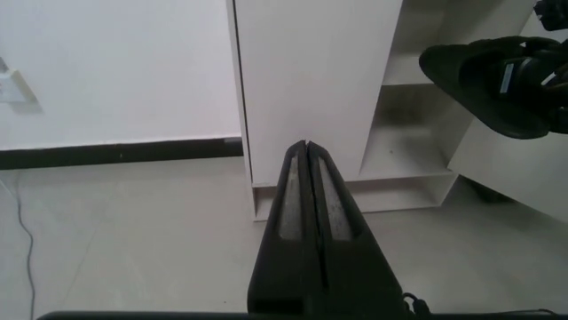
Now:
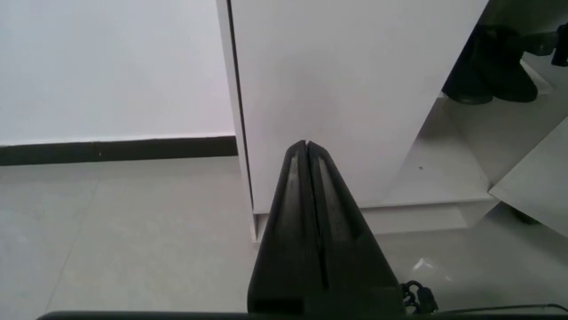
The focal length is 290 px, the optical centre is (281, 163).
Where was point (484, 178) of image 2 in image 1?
[440, 153]
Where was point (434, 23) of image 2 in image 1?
[369, 21]
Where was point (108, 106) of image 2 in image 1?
[132, 111]
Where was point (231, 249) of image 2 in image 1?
[234, 226]
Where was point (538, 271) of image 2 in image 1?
[498, 236]
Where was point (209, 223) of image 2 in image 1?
[216, 207]
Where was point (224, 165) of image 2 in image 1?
[227, 163]
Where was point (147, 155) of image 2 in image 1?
[161, 155]
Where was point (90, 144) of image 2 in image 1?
[114, 146]
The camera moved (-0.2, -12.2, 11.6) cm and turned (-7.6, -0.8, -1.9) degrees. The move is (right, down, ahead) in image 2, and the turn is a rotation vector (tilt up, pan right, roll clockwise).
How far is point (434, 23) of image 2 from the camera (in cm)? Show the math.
In image 1: (369, 21)
Lens distortion: small
With the camera's turn undone = (369, 21) rotated by (7.6, 0.8, 1.9) degrees = (386, -28)
Disparity in y = -28 - 23 = -51 px
Pixels from centre = -28 - 163 = -191 px
Depth = (focal length * move down - pixels from centre * move ahead) / disparity = (290 * (-12.2) - (-191) * 11.6) / (-51) = (-3538 - (-2215.6)) / (-51) = -1322.4 / (-51) = 25.9 cm
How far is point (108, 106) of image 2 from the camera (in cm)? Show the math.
In image 1: (132, 111)
Lens distortion: small
With the camera's turn undone = (132, 111) rotated by (7.6, 0.8, 1.9) degrees = (135, 66)
Disparity in y = 66 - 106 = -40 px
Pixels from centre = 66 - 163 = -97 px
Depth = (focal length * move down - pixels from centre * move ahead) / disparity = (290 * (-12.2) - (-97) * 11.6) / (-40) = (-3538 - (-1125.2)) / (-40) = -2412.8 / (-40) = 60.3 cm
